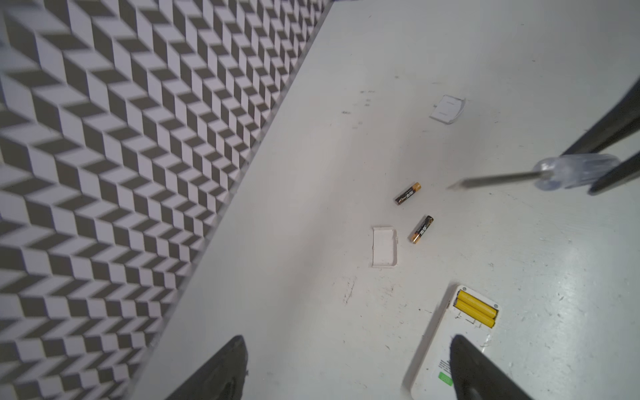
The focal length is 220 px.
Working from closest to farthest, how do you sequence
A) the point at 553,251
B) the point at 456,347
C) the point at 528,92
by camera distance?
the point at 456,347 < the point at 553,251 < the point at 528,92

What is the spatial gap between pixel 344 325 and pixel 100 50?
17.48 inches

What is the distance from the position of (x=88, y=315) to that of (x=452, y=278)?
51.8 cm

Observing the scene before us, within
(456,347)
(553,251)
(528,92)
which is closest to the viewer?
(456,347)

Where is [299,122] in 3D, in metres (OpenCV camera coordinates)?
(-0.088, -0.183, 0.468)

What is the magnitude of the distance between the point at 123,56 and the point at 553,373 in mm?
623

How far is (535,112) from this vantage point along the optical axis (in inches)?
13.30

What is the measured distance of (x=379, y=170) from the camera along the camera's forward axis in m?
0.377

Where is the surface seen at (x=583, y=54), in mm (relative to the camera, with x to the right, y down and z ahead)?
(374, -238, 349)

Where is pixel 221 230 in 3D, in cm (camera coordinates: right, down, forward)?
(-23.3, 2.7, 43.3)

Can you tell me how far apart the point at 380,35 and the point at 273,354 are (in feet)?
1.969

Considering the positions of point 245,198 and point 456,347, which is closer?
point 456,347

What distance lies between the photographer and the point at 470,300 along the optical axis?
0.275 m

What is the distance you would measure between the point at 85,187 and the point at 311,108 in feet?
1.216

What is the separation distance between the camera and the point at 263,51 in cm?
47.1

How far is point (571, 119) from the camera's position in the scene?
0.321 meters

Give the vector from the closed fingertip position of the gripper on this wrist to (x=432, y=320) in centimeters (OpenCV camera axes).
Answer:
(11.6, 7.3, 19.2)

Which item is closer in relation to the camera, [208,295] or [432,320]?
[432,320]

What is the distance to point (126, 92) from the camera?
0.305 meters

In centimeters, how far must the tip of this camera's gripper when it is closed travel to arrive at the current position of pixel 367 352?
23.2

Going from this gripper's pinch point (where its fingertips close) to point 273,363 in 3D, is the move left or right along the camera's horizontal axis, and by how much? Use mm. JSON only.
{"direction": "left", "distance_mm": 98}

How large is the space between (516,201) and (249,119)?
499mm

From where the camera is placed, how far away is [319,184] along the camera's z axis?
0.402 m

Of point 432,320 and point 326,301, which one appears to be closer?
point 432,320

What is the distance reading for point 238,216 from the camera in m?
0.431

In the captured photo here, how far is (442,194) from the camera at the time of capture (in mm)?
335

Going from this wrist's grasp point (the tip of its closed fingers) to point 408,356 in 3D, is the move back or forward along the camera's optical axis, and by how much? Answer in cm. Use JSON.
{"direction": "forward", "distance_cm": 18.6}
